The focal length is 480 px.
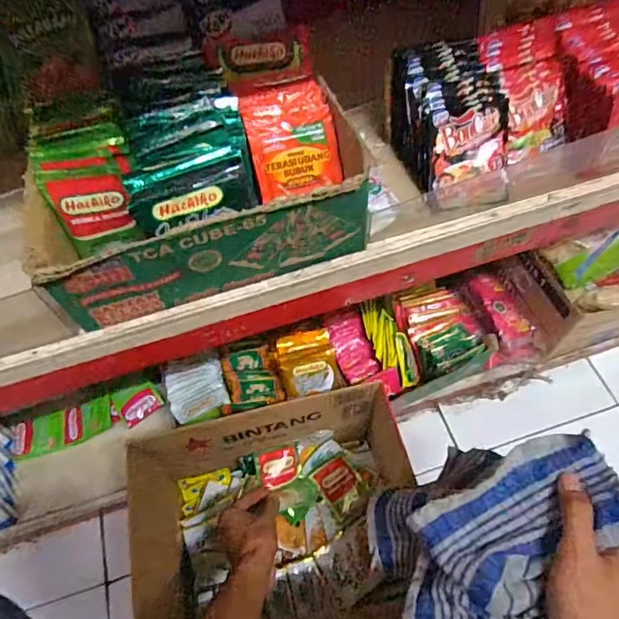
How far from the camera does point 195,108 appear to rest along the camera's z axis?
1.259 ft

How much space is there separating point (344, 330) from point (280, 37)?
482 mm

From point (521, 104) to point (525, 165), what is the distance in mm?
55

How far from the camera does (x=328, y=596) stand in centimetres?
66.5

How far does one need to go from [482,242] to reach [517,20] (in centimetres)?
20.6

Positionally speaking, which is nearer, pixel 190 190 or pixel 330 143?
pixel 190 190

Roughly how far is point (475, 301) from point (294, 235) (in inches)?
21.61

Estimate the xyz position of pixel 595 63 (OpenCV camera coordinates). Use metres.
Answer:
(0.248, -0.214, 0.419)

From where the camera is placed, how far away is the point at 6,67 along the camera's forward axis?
0.502m

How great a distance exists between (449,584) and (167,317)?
31.9 cm

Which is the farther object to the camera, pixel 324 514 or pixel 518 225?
pixel 324 514

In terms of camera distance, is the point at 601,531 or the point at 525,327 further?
the point at 525,327

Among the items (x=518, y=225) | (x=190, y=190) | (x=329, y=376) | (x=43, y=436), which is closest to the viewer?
(x=190, y=190)

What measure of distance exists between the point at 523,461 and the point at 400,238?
0.214 meters

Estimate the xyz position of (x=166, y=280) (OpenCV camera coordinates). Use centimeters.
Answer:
(-11.2, -2.3, 37.7)

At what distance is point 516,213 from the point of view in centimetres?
43.2

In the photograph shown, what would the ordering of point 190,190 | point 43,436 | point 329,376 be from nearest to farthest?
point 190,190 < point 329,376 < point 43,436

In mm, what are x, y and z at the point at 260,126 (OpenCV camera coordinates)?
(-40, -152, 399)

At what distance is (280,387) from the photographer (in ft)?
2.344

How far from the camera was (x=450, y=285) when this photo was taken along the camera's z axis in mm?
847

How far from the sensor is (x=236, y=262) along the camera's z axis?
386 mm

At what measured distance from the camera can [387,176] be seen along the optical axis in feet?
1.599

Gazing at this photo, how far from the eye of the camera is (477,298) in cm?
83.5
